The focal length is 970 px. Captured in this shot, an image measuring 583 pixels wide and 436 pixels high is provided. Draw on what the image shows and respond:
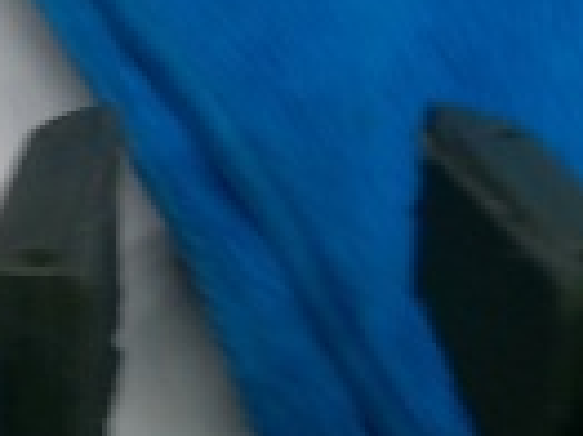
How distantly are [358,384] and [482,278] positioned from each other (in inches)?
0.81

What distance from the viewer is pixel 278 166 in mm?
106

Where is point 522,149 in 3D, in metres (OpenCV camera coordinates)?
(0.021, -0.006, 0.091)

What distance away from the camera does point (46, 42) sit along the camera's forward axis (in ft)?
0.44

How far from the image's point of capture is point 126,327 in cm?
12.4

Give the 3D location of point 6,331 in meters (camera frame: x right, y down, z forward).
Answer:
(-0.021, 0.008, 0.069)

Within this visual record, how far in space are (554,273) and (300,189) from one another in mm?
37

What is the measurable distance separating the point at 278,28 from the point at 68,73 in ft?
0.10

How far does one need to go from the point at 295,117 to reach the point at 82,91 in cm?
3.6

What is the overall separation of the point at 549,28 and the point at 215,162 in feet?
0.20

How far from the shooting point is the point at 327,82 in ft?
0.39

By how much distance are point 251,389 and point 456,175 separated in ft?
0.10

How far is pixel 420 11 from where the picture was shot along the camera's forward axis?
13.8 centimetres

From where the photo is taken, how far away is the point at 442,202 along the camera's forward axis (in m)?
0.09

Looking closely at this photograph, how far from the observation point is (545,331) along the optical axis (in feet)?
0.25

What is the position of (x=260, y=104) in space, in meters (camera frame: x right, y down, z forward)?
(-0.004, -0.013, 0.110)

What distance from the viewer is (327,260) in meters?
0.10

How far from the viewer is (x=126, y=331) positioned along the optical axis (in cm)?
12.4
